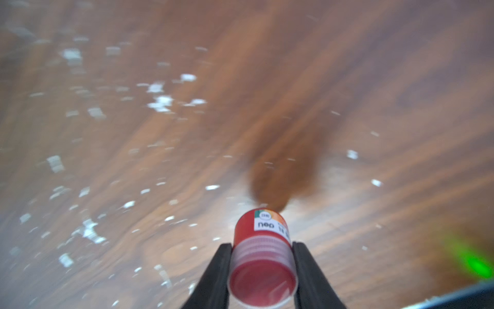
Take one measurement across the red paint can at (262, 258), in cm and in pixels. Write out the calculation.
True size ≈ 2.9 cm
Edge pixels: (231, 258), (293, 258)
Size in the image = 293 - 231 = 62 px
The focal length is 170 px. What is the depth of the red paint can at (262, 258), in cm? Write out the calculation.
Depth = focal length × true size / size in the image = 170 × 2.9 / 62 = 8.0 cm
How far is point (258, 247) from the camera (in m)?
0.078
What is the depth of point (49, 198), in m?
0.166
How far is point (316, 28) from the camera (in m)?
0.098
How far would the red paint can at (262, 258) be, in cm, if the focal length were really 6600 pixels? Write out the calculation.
Depth = focal length × true size / size in the image = 6600 × 2.9 / 62 = 308.7 cm
